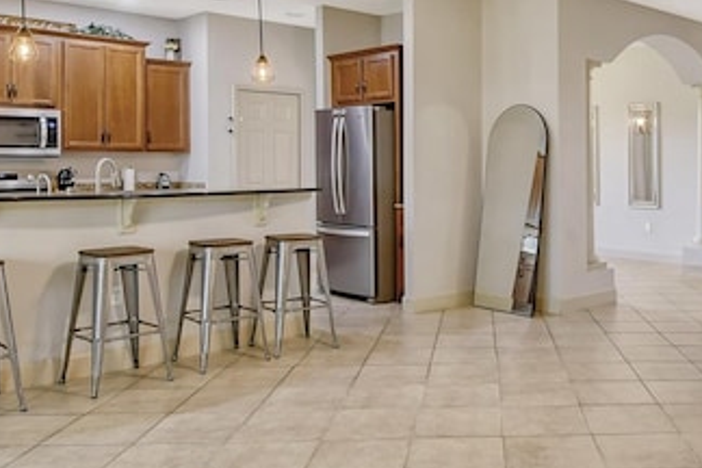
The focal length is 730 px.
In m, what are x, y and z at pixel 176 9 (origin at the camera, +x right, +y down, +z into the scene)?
(-1.71, -2.27, 7.61)

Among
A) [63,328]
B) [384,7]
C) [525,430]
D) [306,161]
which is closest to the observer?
[525,430]

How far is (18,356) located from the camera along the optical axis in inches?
167

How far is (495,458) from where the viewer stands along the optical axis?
3.08 m

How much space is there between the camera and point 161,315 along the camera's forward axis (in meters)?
4.56

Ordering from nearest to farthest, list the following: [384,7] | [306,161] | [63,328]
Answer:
[63,328], [384,7], [306,161]

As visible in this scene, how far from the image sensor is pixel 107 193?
15.3 ft

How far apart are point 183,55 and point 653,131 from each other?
18.3ft

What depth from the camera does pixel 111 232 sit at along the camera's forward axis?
4.78 meters

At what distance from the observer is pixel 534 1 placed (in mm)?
5877

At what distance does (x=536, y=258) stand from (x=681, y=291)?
1964 millimetres

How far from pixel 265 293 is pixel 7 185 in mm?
2909

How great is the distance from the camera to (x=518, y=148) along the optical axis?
6006 mm

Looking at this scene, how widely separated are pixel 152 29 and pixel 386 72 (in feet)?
9.84

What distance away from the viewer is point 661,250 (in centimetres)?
858

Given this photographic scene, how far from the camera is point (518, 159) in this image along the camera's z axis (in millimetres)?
5993

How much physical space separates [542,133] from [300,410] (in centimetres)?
320

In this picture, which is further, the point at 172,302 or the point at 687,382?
the point at 172,302

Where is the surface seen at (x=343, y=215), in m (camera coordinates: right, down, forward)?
(-0.04, -0.18, 6.73)

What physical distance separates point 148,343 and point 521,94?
3.47 metres

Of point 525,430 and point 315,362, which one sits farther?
point 315,362

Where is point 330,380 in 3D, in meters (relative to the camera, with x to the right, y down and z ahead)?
(-0.09, 0.84, 4.35)

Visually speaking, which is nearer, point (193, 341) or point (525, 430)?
point (525, 430)
